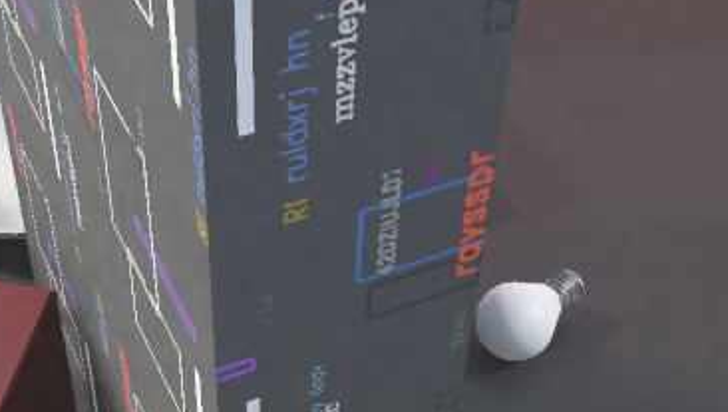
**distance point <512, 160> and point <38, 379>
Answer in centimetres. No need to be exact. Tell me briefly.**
Straight-line distance, point <512, 160> to point <38, 379>: 26 centimeters.

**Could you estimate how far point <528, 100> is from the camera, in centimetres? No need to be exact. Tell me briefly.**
Point <528, 100> is at a depth of 64 centimeters.

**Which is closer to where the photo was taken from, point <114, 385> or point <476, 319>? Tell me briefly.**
Depth-wise, of point <114, 385> and point <476, 319>, the nearer is point <114, 385>.

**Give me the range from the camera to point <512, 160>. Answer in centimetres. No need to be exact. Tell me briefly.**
Point <512, 160> sits 61 centimeters from the camera.

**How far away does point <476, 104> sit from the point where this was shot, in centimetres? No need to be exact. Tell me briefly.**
The camera is separated from point <476, 104> by 26 centimeters.

